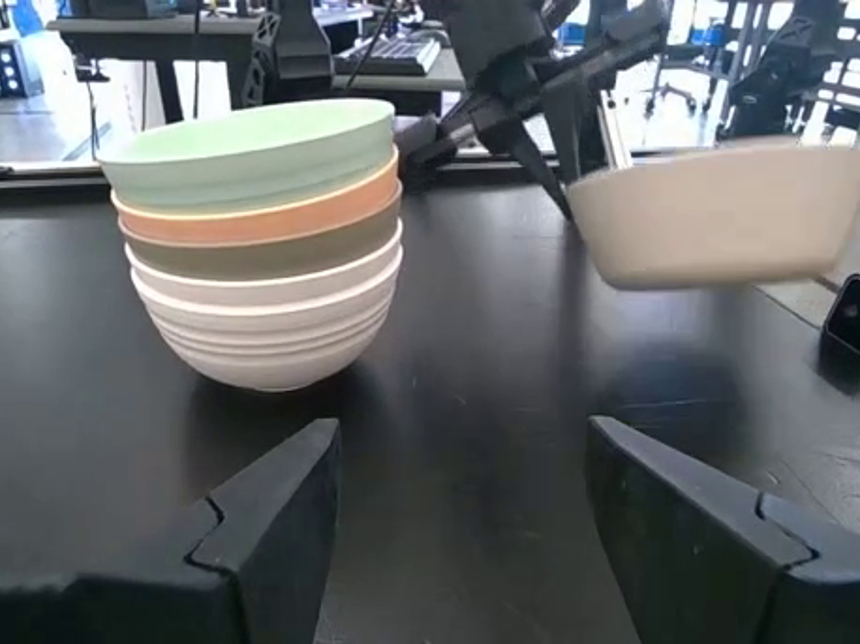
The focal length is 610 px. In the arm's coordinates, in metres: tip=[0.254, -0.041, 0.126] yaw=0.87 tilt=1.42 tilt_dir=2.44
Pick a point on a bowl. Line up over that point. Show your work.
Bowl: at (269, 156)
Spot straight below the gripper: below the picture
Gap right in the picture ≈ -0.072 m
Gap up in the picture ≈ 0.181 m
Picture right, in the arm's axes = (cos(yaw), sin(yaw)) = (cos(0.87), sin(0.87)) = (0.645, 0.764)
Picture up, in the arm's axes = (-sin(yaw), cos(yaw)) = (-0.764, 0.645)
Move = gap right × picture right + gap up × picture up = -0.072 × (0.645, 0.764) + 0.181 × (-0.764, 0.645) = (-0.185, 0.062) m
Goal = tip + move = (0.254, -0.041) + (-0.185, 0.062) = (0.069, 0.021) m
Distance to move = √((-0.185)² + 0.062²) = 0.195 m
Lined up already (within 0.02 m)? 0.195 ≥ 0.02, so no
